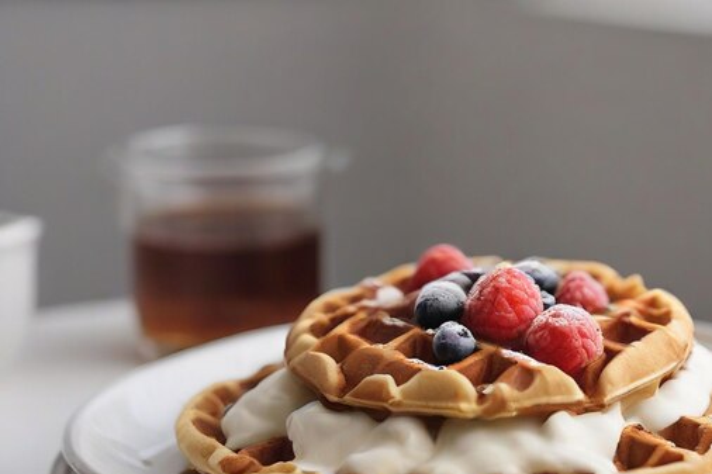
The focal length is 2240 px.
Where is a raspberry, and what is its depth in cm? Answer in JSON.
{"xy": [503, 305], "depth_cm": 64.6}
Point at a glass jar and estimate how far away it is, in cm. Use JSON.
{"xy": [220, 228], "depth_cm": 91.1}
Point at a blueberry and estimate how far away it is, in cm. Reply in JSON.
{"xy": [439, 304], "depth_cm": 66.0}
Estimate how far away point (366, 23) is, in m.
1.258
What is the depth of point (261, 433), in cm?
65.6
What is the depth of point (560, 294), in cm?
68.9
